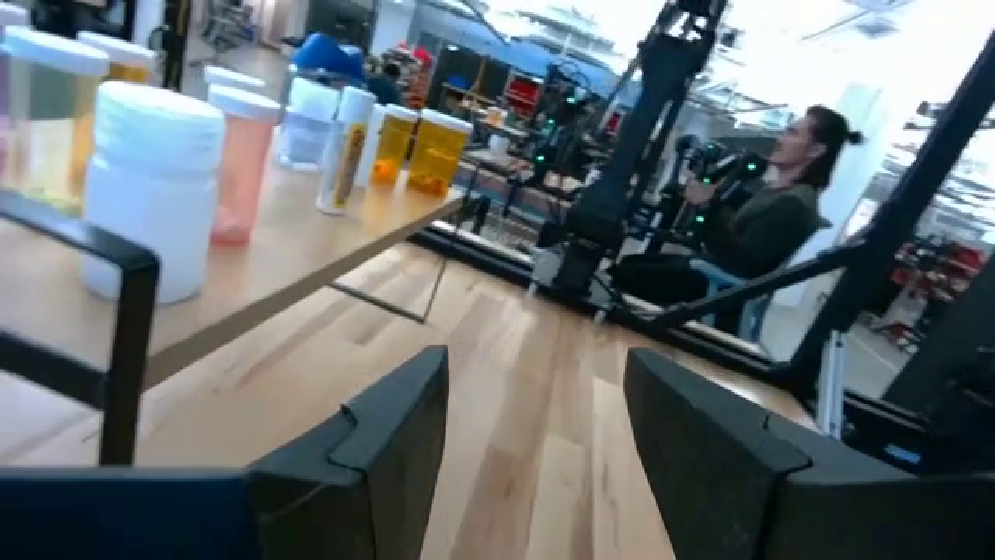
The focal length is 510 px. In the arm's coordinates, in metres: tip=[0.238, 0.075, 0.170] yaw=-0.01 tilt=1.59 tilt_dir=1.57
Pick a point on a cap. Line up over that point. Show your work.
Cap: at (129, 55)
Where the gripper would land: below the picture
Offset right in the picture ≈ -0.180 m
Offset up in the picture ≈ 0.127 m
Picture right, in the arm's axes = (cos(yaw), sin(yaw)) = (cos(-0.01), sin(-0.01)) = (1.000, -0.010)
Picture up, in the arm's axes = (-sin(yaw), cos(yaw)) = (0.010, 1.000)
Move = offset right × picture right + offset up × picture up = -0.180 × (1.000, -0.010) + 0.127 × (0.010, 1.000) = (-0.179, 0.129) m
Goal = tip + move = (0.238, 0.075) + (-0.179, 0.129) = (0.059, 0.204) m
Length of the move = √((-0.179)² + 0.129²) = 0.221 m
Lined up already (within 0.02 m)? 0.221 ≥ 0.02, so no
